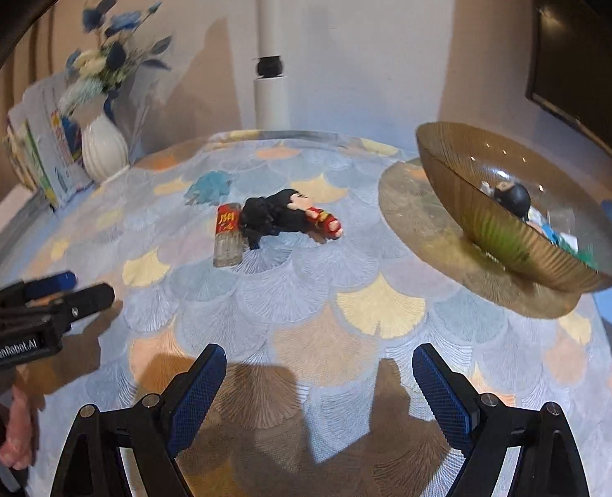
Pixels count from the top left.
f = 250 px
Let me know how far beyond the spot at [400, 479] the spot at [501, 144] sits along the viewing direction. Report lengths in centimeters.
~17.2 cm.

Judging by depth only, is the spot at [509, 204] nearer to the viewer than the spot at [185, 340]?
No.

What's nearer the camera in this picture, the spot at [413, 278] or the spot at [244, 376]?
The spot at [244, 376].

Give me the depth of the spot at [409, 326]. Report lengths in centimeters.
~14.0 cm.

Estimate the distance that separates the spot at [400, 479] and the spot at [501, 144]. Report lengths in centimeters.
~37.6 cm.

